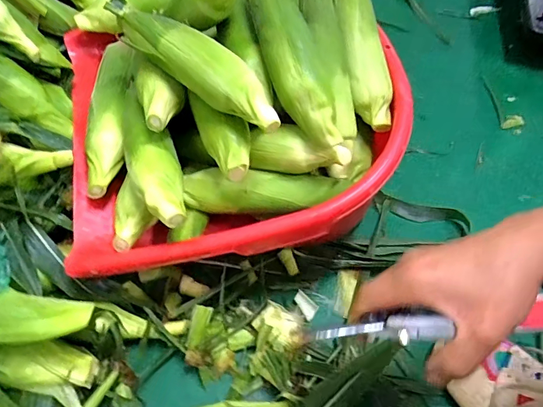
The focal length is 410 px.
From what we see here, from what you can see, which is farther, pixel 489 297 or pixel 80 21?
pixel 80 21

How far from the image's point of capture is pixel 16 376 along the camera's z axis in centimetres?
43.8

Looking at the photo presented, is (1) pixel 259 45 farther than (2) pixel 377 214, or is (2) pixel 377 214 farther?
(2) pixel 377 214

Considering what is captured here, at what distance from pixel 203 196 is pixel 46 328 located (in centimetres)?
20.5

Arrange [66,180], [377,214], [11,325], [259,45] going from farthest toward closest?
[377,214], [66,180], [259,45], [11,325]

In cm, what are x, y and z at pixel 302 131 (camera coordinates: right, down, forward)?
(3.5, -8.1, 45.5)

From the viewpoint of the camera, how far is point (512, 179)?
74.4cm

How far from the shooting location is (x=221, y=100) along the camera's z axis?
402mm

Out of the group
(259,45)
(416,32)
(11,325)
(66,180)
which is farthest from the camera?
(416,32)

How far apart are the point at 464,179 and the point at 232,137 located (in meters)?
0.498

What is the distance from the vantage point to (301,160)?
1.526 ft

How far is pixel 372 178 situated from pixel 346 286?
0.650ft

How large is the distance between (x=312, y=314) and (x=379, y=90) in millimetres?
304

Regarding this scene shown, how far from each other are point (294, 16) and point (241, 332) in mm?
387

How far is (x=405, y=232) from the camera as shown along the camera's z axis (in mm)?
669

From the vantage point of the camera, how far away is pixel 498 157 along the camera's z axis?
0.770 meters

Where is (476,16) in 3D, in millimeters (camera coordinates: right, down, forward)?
(559, -511, 1092)

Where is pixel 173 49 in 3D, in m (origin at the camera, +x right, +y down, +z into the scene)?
(-0.101, -0.159, 0.413)

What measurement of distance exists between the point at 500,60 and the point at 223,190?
0.825 m

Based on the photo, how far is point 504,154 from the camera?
2.560 feet

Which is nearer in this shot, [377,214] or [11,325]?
[11,325]

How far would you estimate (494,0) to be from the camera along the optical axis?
3.691 ft

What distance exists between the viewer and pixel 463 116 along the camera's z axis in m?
0.851
